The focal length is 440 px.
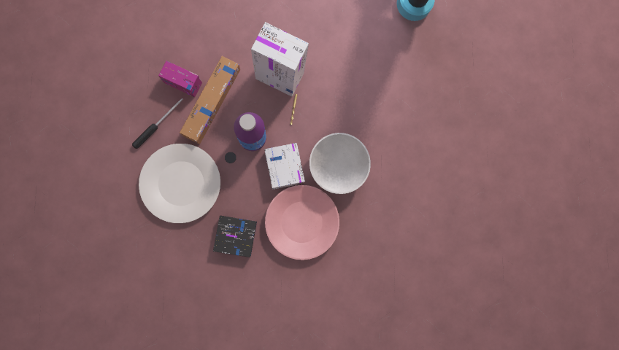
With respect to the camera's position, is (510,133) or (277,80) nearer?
(277,80)

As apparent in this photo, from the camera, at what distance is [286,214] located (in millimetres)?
974

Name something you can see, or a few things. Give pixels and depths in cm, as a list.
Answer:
- box (235, 236): 93.5 cm
- bottle (250, 131): 85.3 cm
- screwdriver (150, 130): 96.1 cm

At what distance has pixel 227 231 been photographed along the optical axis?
93.5cm

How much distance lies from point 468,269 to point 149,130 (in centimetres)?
77.8

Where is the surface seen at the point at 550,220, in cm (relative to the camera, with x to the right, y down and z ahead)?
(56.0, 10.6, 101.9)

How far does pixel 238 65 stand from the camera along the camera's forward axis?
97.1 centimetres

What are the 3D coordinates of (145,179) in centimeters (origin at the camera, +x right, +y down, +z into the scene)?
(-35.6, 0.9, 95.2)

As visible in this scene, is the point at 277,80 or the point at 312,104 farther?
the point at 312,104

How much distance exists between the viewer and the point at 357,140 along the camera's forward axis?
3.118 feet

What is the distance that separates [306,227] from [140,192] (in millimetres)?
367

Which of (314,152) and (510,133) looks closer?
(314,152)

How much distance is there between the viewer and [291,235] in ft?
3.182

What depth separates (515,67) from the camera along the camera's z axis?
1054 millimetres

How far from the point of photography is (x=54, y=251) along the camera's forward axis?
0.935m

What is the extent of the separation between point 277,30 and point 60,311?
28.99 inches

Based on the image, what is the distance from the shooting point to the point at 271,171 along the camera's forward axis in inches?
37.23

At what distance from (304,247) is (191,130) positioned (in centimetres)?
35.3
